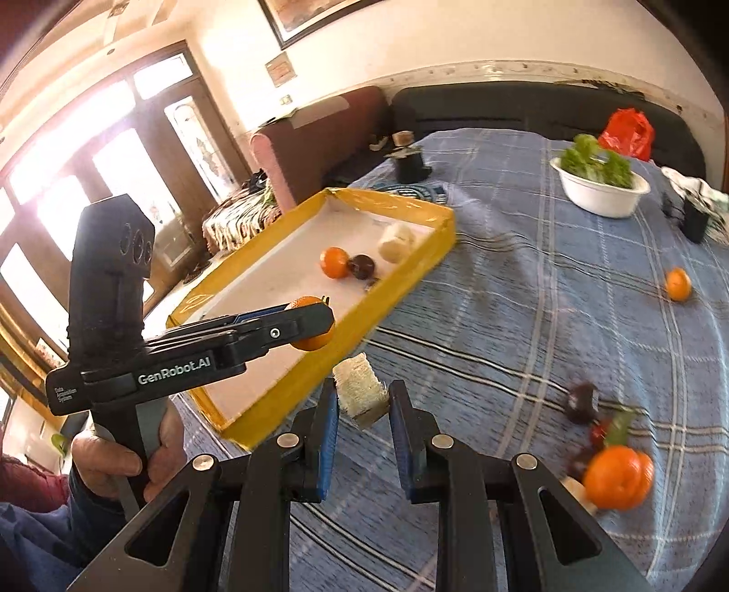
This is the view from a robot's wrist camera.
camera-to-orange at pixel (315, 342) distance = 17 cm
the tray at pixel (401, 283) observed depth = 25 cm
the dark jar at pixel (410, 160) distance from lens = 43 cm
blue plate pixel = blue plate not visible
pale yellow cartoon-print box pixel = no pale yellow cartoon-print box visible
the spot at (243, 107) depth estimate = 220 cm
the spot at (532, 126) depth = 96 cm
